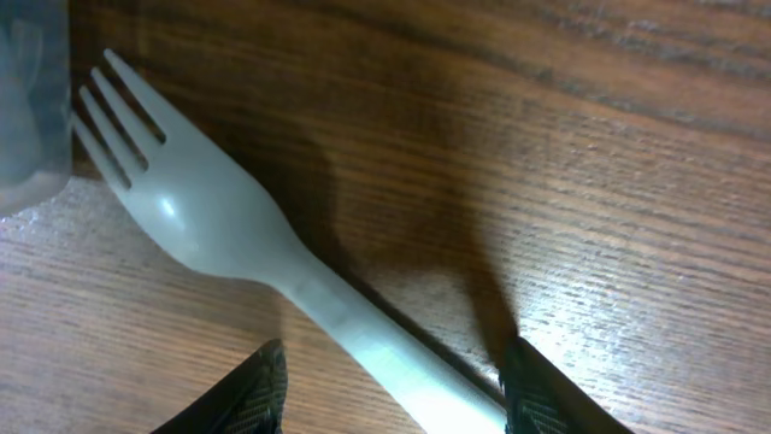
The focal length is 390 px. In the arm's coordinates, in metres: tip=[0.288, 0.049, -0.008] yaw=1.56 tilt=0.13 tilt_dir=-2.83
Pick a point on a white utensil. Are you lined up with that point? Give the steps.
White utensil: pixel (207, 212)
Spot straight below the gripper: (381, 359)
Offset right in the picture ≈ -0.034 m
Offset up in the picture ≈ 0.039 m
Picture right, in the arm's axes = (cos(yaw), sin(yaw)) = (cos(1.56), sin(1.56)) = (0.011, 1.000)
Picture up, in the arm's axes = (-sin(yaw), cos(yaw)) = (-1.000, 0.011)
Move = offset right × picture right + offset up × picture up = -0.034 × (0.011, 1.000) + 0.039 × (-1.000, 0.011) = (-0.039, -0.034) m
Target = tip + move = (0.288, 0.049) + (-0.039, -0.034) = (0.249, 0.015) m
Length of the move = √((-0.039)² + (-0.034)²) = 0.052 m
Lined up (within 0.02 m)? 0.052 ≥ 0.02, so no
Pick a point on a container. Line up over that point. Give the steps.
Container: pixel (36, 151)
Spot straight below the gripper: (381, 359)
Offset right in the picture ≈ -0.069 m
Offset up in the picture ≈ 0.050 m
Picture right, in the arm's axes = (cos(yaw), sin(yaw)) = (cos(1.56), sin(1.56)) = (0.011, 1.000)
Picture up, in the arm's axes = (-sin(yaw), cos(yaw)) = (-1.000, 0.011)
Move = offset right × picture right + offset up × picture up = -0.069 × (0.011, 1.000) + 0.050 × (-1.000, 0.011) = (-0.051, -0.068) m
Target = tip + move = (0.288, 0.049) + (-0.051, -0.068) = (0.237, -0.019) m
Length of the move = √((-0.051)² + (-0.068)²) = 0.085 m
Lined up before the move (within 0.02 m)? 0.085 ≥ 0.02, so no
